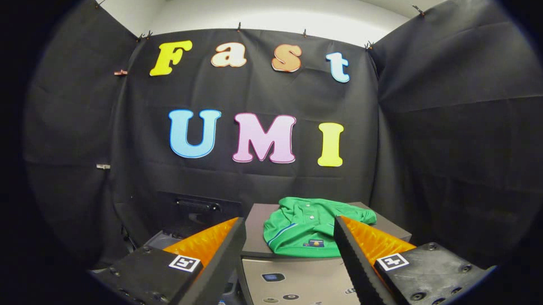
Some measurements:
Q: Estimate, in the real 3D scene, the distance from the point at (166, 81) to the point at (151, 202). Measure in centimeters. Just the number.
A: 92
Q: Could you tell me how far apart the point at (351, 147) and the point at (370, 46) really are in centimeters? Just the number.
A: 99
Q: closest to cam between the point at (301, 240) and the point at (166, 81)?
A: point at (301, 240)
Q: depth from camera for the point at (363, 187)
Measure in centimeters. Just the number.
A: 106
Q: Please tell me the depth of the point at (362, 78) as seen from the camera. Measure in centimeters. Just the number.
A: 110
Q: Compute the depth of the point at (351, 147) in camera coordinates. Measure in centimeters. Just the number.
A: 108
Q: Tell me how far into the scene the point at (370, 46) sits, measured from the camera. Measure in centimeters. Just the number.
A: 108
